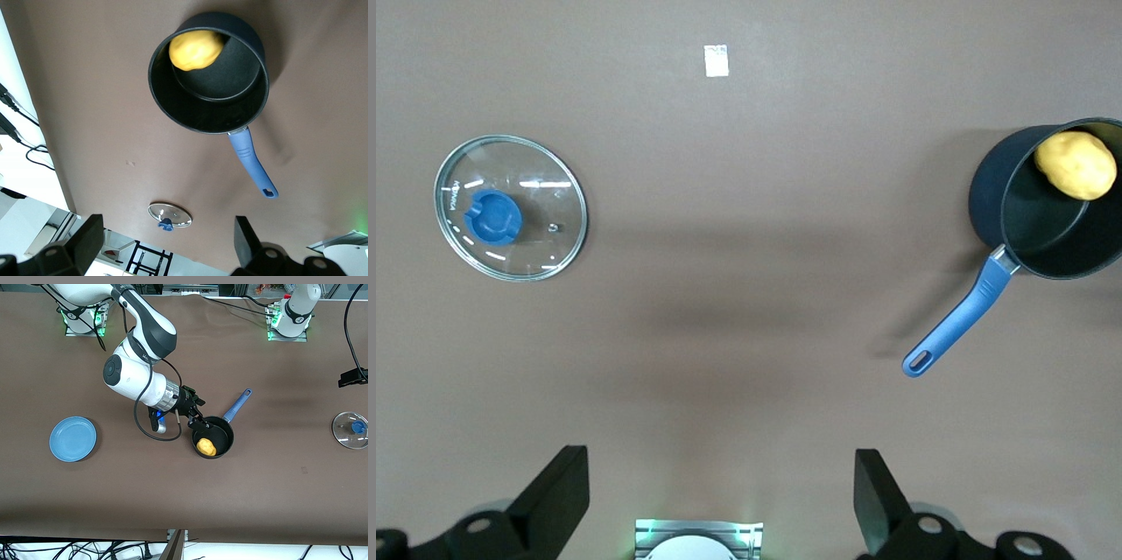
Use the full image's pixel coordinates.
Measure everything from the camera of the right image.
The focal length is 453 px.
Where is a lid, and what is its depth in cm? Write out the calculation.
Pixel: (511, 224)
Endpoints: (436, 208), (586, 208)
Span in pixels = 586 - 436 = 150 px
Actual span: about 17.2 cm
Depth = focal length * actual span / span in pixels = 453 * 17.2 / 150 = 51.9 cm
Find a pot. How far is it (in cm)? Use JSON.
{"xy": [1028, 216], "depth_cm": 55.6}
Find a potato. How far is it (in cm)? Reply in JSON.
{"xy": [1075, 164], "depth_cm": 48.0}
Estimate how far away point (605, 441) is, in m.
0.63
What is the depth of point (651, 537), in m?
0.69
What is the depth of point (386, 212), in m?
0.52
